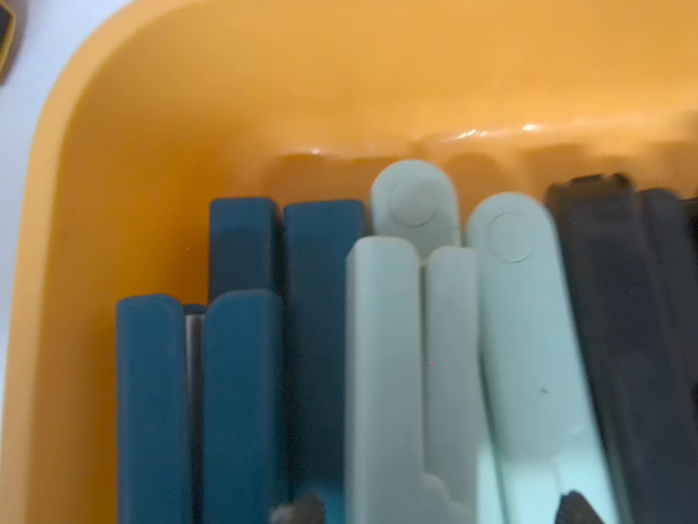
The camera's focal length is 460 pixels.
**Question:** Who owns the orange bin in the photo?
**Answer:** The photo can't show who owns the bin.

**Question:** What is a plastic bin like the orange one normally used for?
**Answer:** It is normally used for storing or carrying things.

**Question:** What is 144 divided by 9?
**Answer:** 16

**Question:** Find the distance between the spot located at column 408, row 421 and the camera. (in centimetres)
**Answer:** Approx. 11.9 cm

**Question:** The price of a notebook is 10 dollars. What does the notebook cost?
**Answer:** 10 dollars

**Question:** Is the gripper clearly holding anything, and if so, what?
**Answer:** No, nothing is clearly held, though its dark fingertips are near the mint-coloured items.

